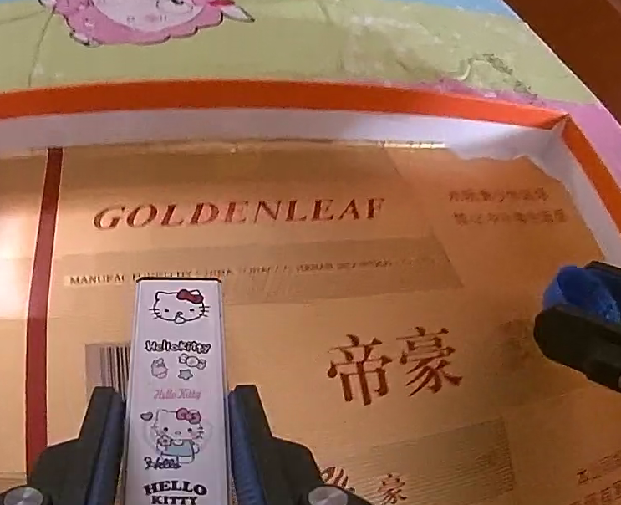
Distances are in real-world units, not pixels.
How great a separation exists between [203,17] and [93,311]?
0.712ft

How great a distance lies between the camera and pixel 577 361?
0.482 feet

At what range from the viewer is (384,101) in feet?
0.724

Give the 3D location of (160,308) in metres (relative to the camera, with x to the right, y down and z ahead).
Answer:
(-0.039, 0.015, 0.132)

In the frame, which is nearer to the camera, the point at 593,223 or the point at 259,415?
the point at 259,415

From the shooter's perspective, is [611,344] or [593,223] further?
[593,223]

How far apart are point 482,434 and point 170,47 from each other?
0.242 metres

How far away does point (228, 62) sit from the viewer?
26.2cm

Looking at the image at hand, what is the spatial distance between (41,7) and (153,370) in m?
0.274

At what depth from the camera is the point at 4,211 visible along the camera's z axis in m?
0.167

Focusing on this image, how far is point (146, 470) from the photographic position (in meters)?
0.099

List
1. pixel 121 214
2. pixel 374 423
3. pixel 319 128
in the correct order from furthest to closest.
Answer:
1. pixel 319 128
2. pixel 121 214
3. pixel 374 423

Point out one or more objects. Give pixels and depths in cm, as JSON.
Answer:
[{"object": "gold GOLDENLEAF cardboard", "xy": [266, 219], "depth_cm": 19.3}, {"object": "orange-rimmed tray", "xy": [358, 100], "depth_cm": 21.6}, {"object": "slim white Hello Kitty box", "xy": [179, 422], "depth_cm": 10.9}, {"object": "cartoon sheep bedsheet", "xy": [150, 19], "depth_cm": 27.8}]

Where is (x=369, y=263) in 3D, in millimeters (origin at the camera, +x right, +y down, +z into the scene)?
(22, 4, 191)

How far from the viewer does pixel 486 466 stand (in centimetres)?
15.5

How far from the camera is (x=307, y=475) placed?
8.5cm

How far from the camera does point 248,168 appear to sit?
8.21 inches

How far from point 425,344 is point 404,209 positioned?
0.063 m
